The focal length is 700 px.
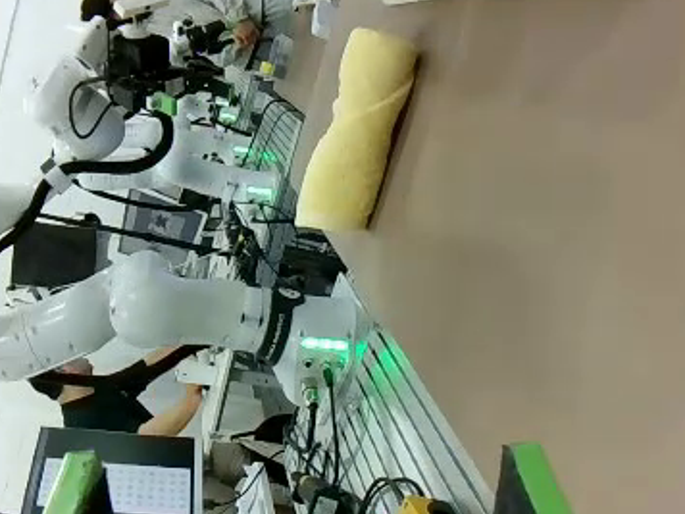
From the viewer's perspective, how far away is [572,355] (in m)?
0.377

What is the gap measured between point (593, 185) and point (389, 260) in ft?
1.003

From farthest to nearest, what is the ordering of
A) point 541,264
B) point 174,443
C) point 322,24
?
point 322,24, point 174,443, point 541,264

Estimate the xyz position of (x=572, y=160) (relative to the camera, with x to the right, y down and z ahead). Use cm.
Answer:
(14.4, -6.1, 42.0)

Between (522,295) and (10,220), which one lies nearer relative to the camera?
(522,295)

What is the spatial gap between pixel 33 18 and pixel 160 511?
3.743 meters

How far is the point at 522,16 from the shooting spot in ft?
1.718

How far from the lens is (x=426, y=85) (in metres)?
0.695

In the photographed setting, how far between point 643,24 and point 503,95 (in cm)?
16.5

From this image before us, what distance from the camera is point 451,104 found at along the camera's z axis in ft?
2.040

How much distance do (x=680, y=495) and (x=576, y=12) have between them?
0.323 metres

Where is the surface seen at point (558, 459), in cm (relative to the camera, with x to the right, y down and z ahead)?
(12.0, 11.0, 36.2)

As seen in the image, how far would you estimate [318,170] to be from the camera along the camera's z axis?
0.733 metres

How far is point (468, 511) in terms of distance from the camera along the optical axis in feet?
2.280

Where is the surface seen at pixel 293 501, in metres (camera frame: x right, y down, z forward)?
(-0.080, 0.409, 1.125)

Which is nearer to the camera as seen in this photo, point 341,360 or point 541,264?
point 541,264

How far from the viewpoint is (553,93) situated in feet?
1.502

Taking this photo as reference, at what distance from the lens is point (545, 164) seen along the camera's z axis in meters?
0.449

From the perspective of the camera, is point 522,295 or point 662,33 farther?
point 522,295

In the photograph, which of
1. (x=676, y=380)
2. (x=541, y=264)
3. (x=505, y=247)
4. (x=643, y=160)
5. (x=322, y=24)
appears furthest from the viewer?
(x=322, y=24)

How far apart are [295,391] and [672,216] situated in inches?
33.97

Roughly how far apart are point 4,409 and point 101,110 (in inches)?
136.65

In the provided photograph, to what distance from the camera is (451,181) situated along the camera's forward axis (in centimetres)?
58.7
